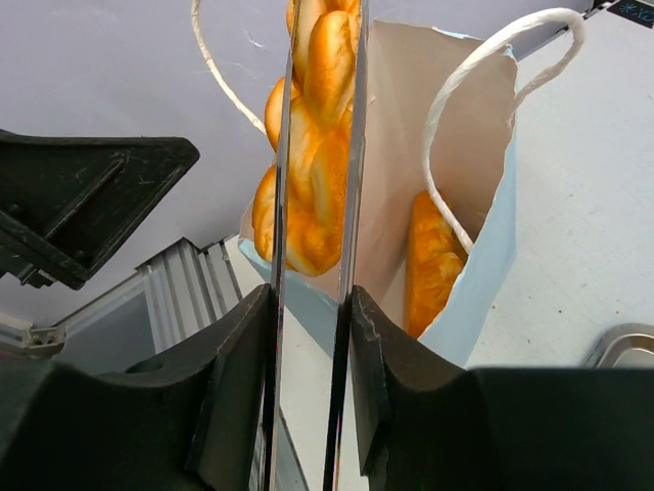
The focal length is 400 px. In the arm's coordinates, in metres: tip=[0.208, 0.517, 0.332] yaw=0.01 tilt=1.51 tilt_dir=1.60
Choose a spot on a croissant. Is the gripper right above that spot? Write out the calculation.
Croissant: at (325, 46)
Where the gripper would land: (430, 441)
Offset right in the image ~ 0.026 m, after correcting for the viewing angle (in raw pixels, the point is left of the landing spot)
Offset up in the image ~ 0.070 m
Image right, in the arm's axes = (cos(yaw), sin(yaw)) = (cos(0.01), sin(0.01)) = (1.000, 0.010)
Image up, in the arm's axes = (-sin(yaw), cos(yaw)) = (-0.010, 1.000)
Move = offset right * image right + offset up * image up = 0.026 * (1.000, 0.010) + 0.070 * (-0.010, 1.000) = (0.025, 0.070) m
New position = tip + move = (0.208, 0.517) + (0.025, 0.070) = (0.233, 0.587) m
Distance to move = sqrt(0.025**2 + 0.070**2) = 0.074 m
Lined up (within 0.02 m)? 0.074 >= 0.02, so no
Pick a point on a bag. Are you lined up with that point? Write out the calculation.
Bag: at (421, 67)
Where the gripper would land: (430, 441)
Offset right in the image ~ 0.061 m, after correcting for the viewing angle (in raw pixels, the point is left of the landing spot)
Offset up in the image ~ 0.212 m
Image right, in the arm's axes = (cos(yaw), sin(yaw)) = (cos(0.01), sin(0.01)) = (1.000, 0.010)
Image up, in the arm's axes = (-sin(yaw), cos(yaw)) = (-0.010, 1.000)
Move = offset right * image right + offset up * image up = 0.061 * (1.000, 0.010) + 0.212 * (-0.010, 1.000) = (0.059, 0.213) m
New position = tip + move = (0.208, 0.517) + (0.059, 0.213) = (0.267, 0.730) m
Distance to move = sqrt(0.059**2 + 0.213**2) = 0.221 m
Lined up (within 0.02 m)? 0.221 >= 0.02, so no
